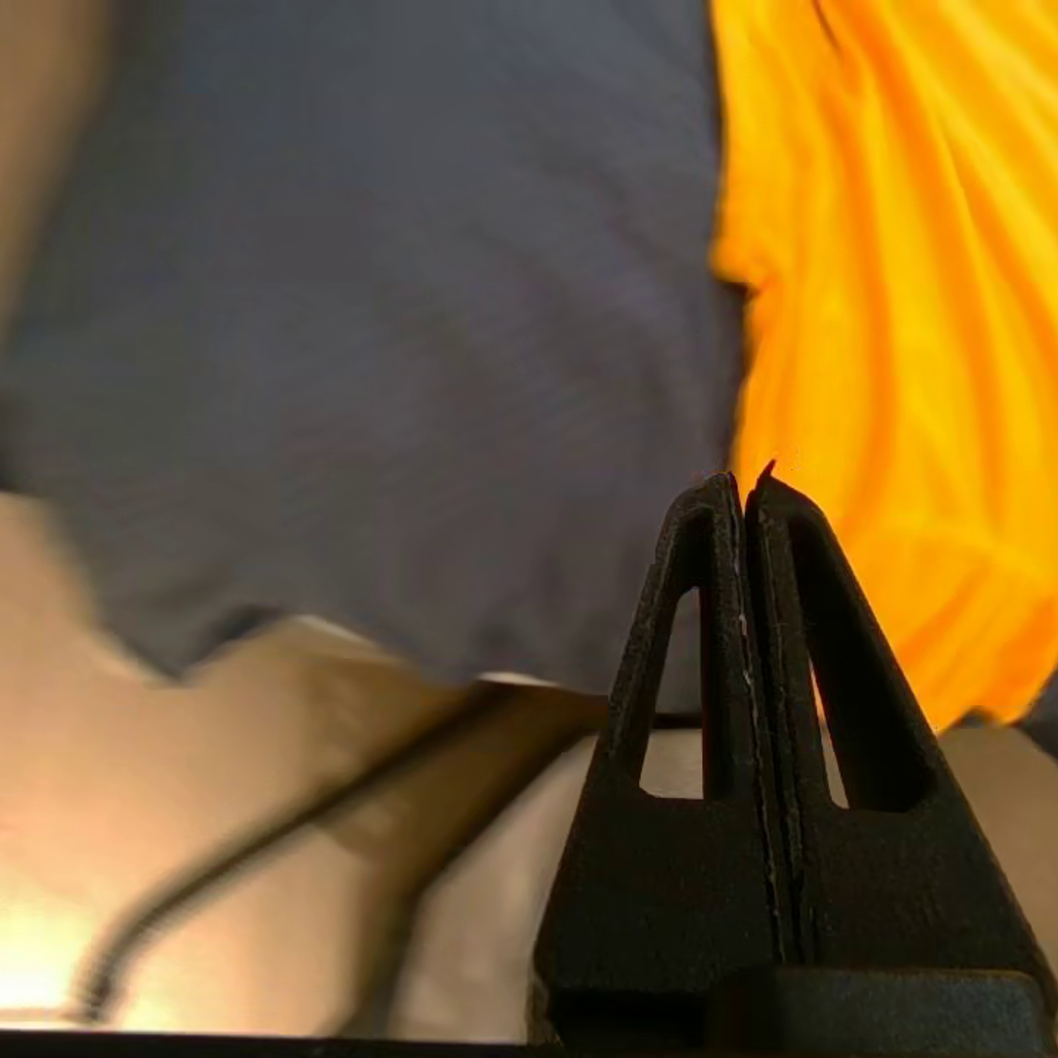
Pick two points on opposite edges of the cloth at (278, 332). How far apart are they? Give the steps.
Physical size ≈ 26.4 cm
Edge pixels: (8, 323), (741, 349)
Apparent size = √((741 - 8)² + (349 - 323)²) = 733 px
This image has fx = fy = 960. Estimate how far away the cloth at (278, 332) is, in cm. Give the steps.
Distance from the camera = focal length × physical size / apparent size = 960 × 26.4 / 733 = 34.6 cm
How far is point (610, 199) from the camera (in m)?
0.35
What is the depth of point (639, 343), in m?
0.35
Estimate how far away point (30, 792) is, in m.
0.83
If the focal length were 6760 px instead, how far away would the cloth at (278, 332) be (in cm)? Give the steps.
Distance from the camera = focal length × physical size / apparent size = 6760 × 26.4 / 733 = 243.5 cm
